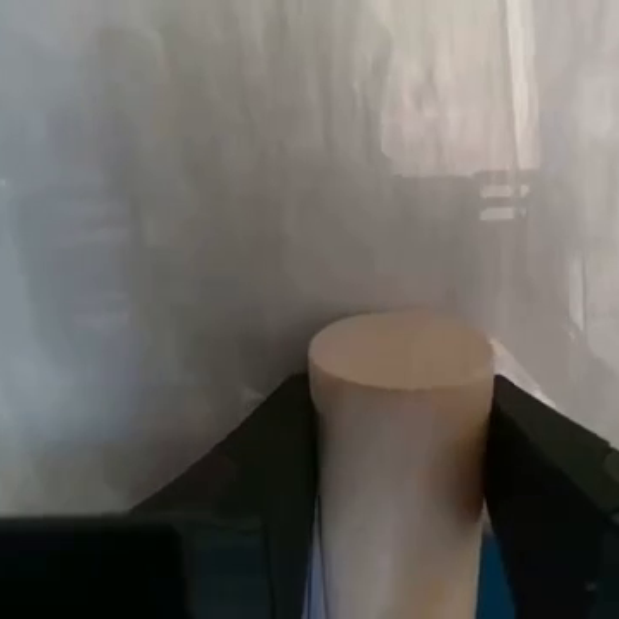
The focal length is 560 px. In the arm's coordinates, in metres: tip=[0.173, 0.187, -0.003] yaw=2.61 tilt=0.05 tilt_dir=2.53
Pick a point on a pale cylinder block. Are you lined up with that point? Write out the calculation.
Pale cylinder block: pixel (401, 447)
Spot straight below the gripper: (402, 403)
Error right in the picture: about -0.004 m
Error up in the picture: about 0.009 m, ignoring height (the point only appears below the landing spot because of the viewpoint)
Picture right, in the arm's axes = (cos(yaw), sin(yaw)) = (cos(2.61), sin(2.61)) = (-0.862, 0.507)
Picture up, in the arm's axes = (-sin(yaw), cos(yaw)) = (-0.507, -0.862)
Move = error right * picture right + error up * picture up = -0.004 * (-0.862, 0.507) + 0.009 * (-0.507, -0.862) = (-0.001, -0.010) m
Target = tip + move = (0.173, 0.187) + (-0.001, -0.010) = (0.172, 0.177) m
Length of the move = sqrt((-0.001)^2 + (-0.010)^2) = 0.010 m
Lined up (within 0.02 m)? 0.010 < 0.02, so yes
